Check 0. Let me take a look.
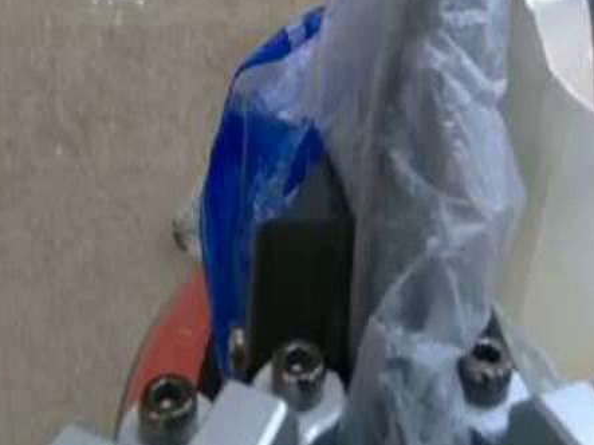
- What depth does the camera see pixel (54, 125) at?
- 51.4 cm
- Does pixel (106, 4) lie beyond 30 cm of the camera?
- yes
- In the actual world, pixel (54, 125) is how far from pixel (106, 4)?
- 10.4 cm
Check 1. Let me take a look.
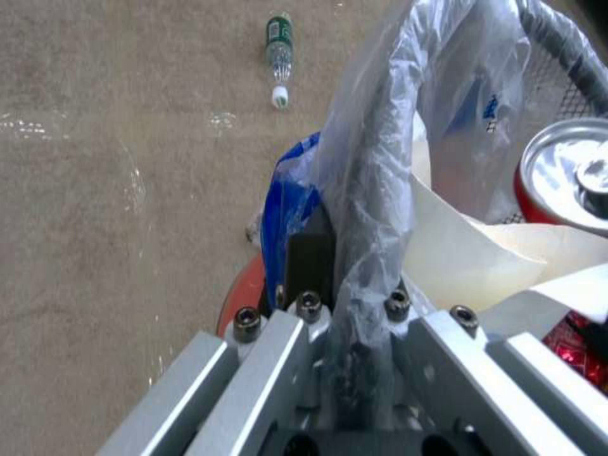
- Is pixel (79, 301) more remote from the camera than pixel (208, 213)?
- no
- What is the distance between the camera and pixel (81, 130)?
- 47.9 cm
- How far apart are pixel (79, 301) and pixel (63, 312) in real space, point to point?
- 2.0 cm
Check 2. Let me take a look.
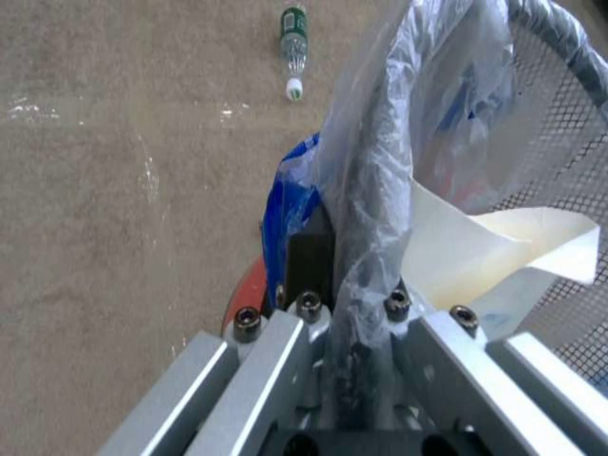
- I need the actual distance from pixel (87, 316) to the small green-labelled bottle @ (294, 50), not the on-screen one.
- 50.3 cm
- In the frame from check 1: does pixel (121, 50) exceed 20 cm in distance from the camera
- yes
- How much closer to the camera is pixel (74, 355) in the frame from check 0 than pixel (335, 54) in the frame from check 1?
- 32.9 cm
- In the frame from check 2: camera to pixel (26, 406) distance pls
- 34.1 cm
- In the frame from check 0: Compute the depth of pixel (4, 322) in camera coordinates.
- 45.1 cm
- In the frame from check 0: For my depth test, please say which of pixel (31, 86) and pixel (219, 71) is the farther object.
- pixel (219, 71)
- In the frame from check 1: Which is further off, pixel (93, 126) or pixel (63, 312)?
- pixel (93, 126)
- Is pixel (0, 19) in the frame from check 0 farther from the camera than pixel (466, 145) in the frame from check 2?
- yes
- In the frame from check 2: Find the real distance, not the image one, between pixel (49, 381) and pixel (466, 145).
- 45.5 cm
